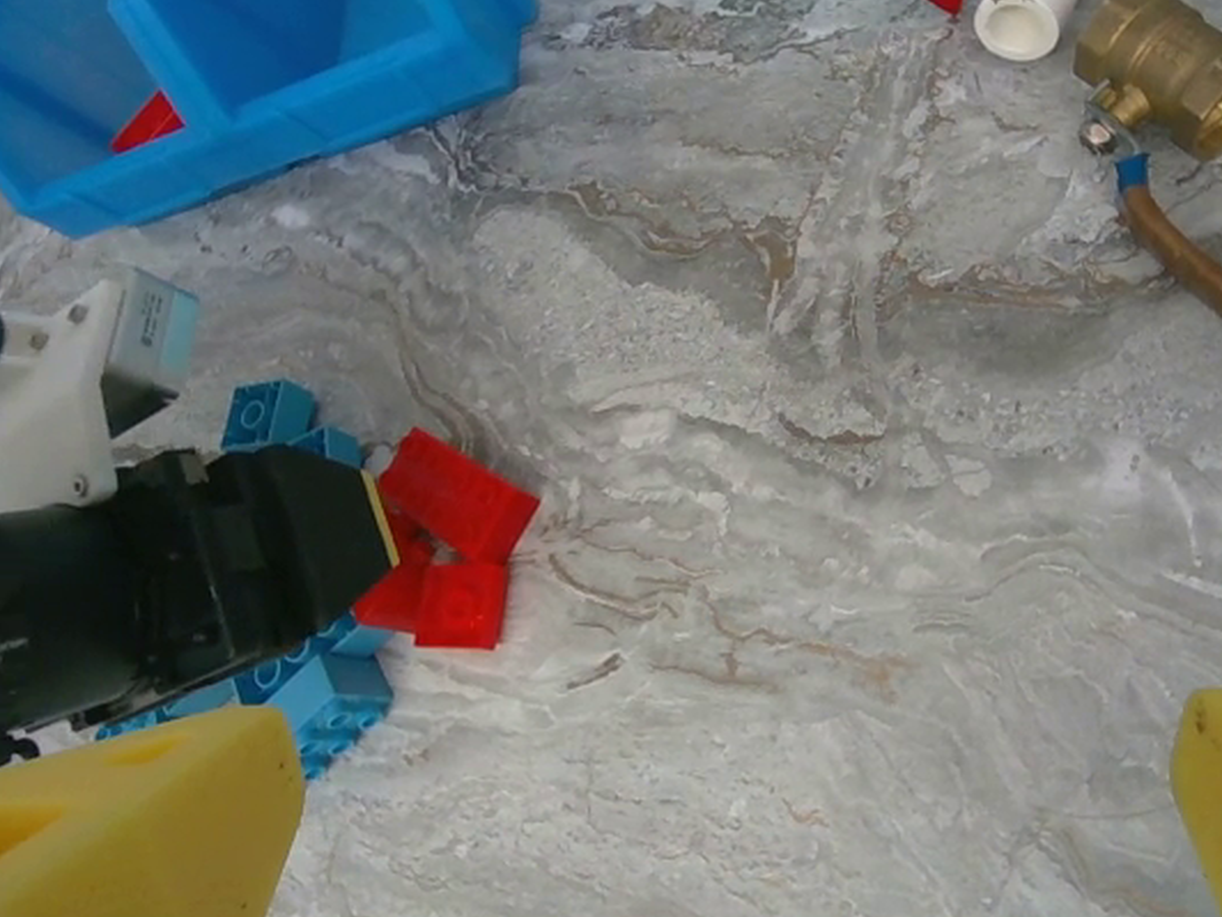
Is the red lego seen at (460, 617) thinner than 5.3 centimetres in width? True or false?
true
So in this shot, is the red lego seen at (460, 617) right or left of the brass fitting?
left
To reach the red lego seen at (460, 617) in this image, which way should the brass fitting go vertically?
down
